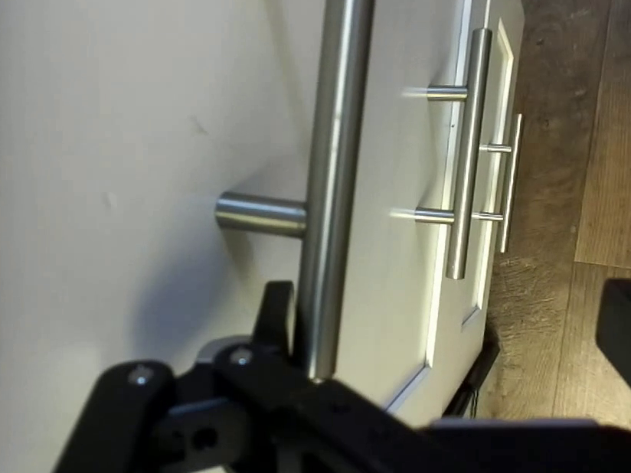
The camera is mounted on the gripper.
The picture puts the handle near x=334, y=170 at a depth of 0.129m.
The picture puts pixel x=240, y=298 at a depth of 0.162m.
The picture puts pixel x=357, y=11 at a depth of 0.128m.
The picture puts pixel x=439, y=464 at a depth of 0.075m.
The picture puts pixel x=331, y=234 at a depth of 0.131m.
The picture puts the top drawer near x=144, y=110 at a depth of 0.119m.
Comparing how far pixel x=253, y=91 and pixel x=56, y=457 are from the camera, the nearer is pixel x=56, y=457.
